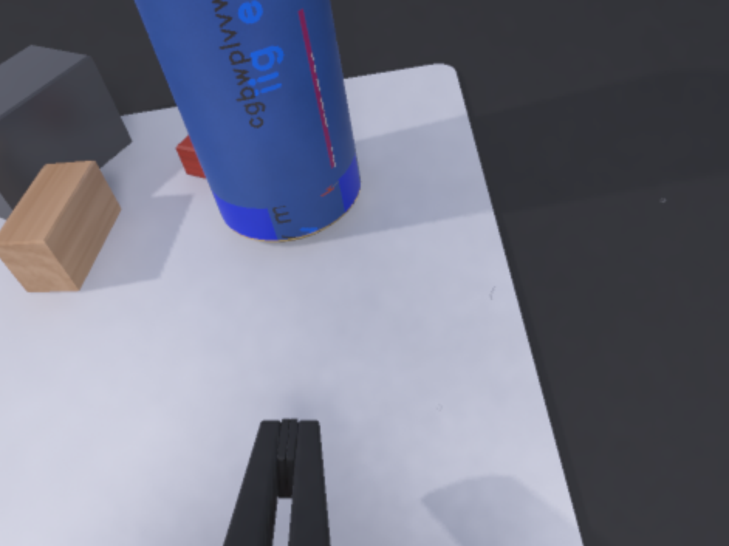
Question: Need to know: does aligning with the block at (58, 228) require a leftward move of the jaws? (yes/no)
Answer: yes

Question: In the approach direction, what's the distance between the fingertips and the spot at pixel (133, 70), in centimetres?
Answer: 29.6 centimetres

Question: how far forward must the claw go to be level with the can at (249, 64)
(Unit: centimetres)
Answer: 7.2 centimetres

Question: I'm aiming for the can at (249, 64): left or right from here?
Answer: left

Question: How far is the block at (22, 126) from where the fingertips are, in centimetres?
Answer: 21.6 centimetres

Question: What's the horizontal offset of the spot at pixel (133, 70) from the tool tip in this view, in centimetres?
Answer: left by 12.0 centimetres

